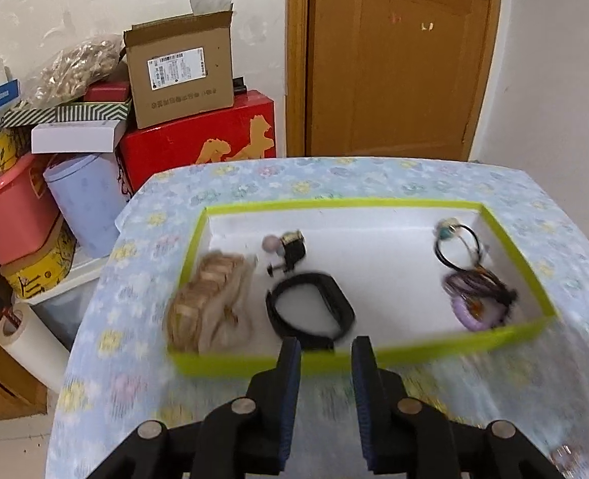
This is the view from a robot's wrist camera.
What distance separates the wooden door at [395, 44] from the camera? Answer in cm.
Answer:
The wooden door at [395, 44] sits about 85.2 cm away.
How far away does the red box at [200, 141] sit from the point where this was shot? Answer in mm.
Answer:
It's roughly 720 mm from the lens.
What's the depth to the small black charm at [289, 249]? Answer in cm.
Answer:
The depth is 25.5 cm.
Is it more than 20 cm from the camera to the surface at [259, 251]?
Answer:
yes
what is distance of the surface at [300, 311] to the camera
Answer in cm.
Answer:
22.5 cm, roughly.
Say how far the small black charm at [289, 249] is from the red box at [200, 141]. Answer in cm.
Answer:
I'd say 57.7 cm.
